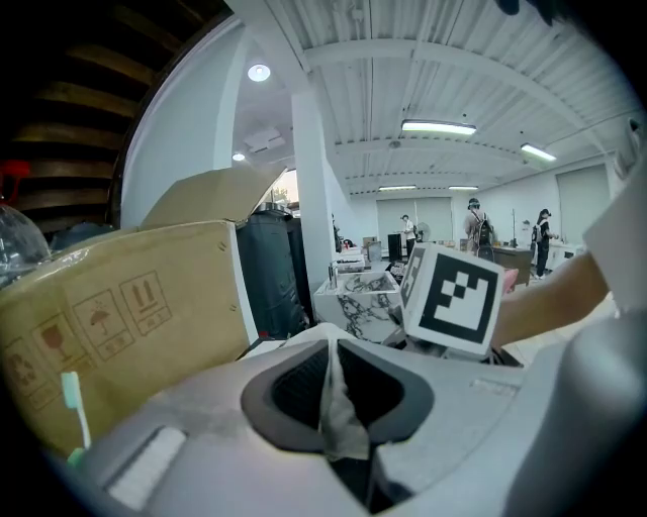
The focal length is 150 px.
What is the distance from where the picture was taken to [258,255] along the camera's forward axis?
765 mm

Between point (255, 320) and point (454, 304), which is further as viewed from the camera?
point (255, 320)

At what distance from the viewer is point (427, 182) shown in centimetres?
347.3

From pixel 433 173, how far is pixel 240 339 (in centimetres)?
496.1

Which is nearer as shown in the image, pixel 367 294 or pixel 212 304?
pixel 212 304

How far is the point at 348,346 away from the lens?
0.10 metres

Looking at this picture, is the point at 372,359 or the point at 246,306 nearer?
the point at 372,359

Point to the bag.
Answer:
[339,427]

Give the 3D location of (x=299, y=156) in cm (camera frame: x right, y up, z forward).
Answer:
(-23.8, 93.0, 114.0)

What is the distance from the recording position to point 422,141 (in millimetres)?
1978

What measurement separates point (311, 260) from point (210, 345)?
1.09 metres

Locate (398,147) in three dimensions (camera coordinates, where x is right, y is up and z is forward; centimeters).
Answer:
(124.3, 202.2, 213.2)

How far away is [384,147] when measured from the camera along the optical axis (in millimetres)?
2214

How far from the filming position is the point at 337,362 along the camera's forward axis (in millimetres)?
100

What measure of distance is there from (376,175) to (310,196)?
3.51 metres

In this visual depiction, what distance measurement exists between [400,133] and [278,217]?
2613 mm

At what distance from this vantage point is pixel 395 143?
6.933ft

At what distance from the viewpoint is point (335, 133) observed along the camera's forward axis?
6.734ft
